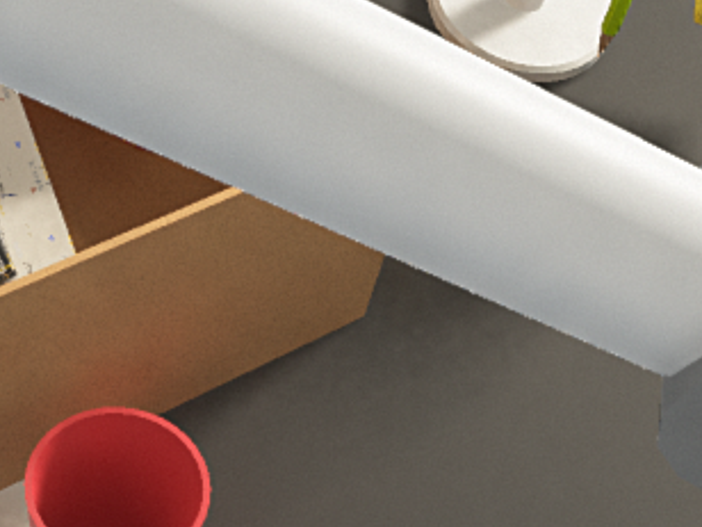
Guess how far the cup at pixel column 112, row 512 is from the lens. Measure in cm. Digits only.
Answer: 99
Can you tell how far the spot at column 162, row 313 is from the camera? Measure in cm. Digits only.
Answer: 96
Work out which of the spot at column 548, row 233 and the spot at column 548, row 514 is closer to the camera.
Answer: spot at column 548, row 233
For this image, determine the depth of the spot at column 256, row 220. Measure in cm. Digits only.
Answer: 94
